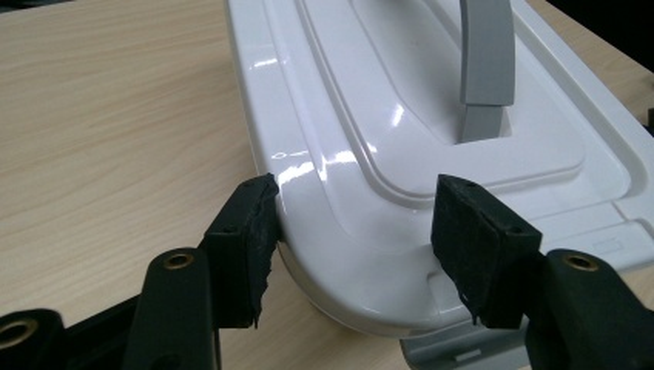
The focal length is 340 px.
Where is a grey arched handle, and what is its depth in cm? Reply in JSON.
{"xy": [486, 14], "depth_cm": 16.5}
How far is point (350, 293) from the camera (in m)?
0.10
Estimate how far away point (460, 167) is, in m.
0.15
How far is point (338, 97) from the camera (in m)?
0.17
